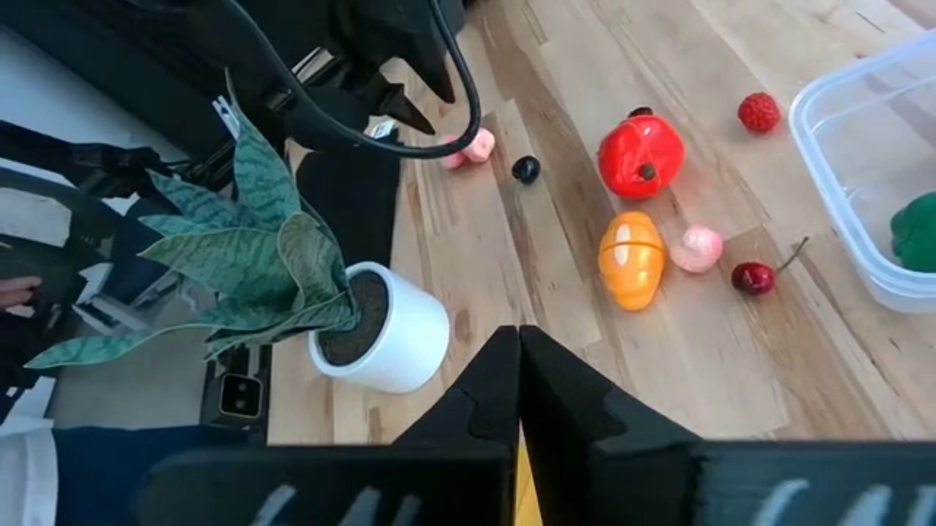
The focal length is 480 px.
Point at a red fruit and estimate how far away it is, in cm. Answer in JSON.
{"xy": [758, 110], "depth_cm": 32.8}
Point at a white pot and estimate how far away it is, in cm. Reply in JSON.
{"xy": [398, 366], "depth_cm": 37.6}
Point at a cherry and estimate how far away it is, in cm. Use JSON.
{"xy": [752, 275], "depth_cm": 28.7}
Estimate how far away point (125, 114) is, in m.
2.458
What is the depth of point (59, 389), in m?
2.969
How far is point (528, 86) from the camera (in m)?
0.495
